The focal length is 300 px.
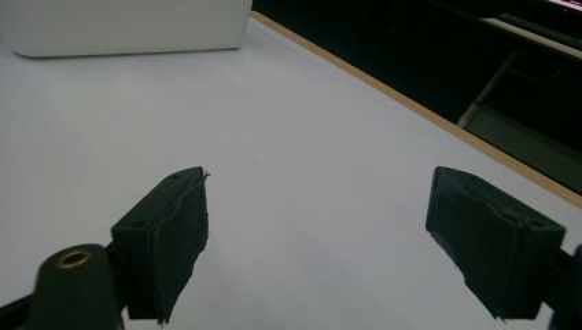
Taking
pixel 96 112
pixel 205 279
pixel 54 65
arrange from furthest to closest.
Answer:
pixel 54 65, pixel 96 112, pixel 205 279

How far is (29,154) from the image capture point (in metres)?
0.20

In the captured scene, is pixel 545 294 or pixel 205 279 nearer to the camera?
pixel 545 294

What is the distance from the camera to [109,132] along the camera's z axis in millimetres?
239

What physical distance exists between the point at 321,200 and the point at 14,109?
0.25 m

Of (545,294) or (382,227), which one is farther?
(382,227)

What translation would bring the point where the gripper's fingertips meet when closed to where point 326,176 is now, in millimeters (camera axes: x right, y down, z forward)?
(23, 4, 158)

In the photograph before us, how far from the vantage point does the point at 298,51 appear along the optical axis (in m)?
0.50

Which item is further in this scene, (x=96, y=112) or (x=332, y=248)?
(x=96, y=112)

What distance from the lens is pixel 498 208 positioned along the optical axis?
0.232ft

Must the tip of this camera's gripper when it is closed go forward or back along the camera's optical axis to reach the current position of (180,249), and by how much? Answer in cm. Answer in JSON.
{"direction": "back", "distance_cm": 4.0}

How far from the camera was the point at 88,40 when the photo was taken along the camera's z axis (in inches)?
11.95

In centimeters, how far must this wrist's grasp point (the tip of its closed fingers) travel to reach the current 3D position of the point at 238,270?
9.8

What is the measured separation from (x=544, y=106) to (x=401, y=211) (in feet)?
5.69

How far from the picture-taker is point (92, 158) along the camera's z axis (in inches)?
8.44

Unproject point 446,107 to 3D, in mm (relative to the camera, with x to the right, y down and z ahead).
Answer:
(871, -316, 1653)

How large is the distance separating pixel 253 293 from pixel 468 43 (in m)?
1.71

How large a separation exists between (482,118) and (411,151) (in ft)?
4.89

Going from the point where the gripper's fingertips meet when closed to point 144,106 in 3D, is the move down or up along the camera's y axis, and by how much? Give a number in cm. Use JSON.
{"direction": "up", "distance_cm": 6.1}

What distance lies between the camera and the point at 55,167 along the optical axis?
0.20m

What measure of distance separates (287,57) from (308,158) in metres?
0.25

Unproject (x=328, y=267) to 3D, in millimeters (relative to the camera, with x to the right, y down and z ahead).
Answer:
(26, 68, 199)

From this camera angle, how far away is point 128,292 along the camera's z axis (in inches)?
2.52

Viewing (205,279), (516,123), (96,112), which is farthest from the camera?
(516,123)

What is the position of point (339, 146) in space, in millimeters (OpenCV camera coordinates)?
(52, -19, 315)

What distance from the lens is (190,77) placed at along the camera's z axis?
0.34 meters

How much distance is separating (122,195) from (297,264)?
0.12m
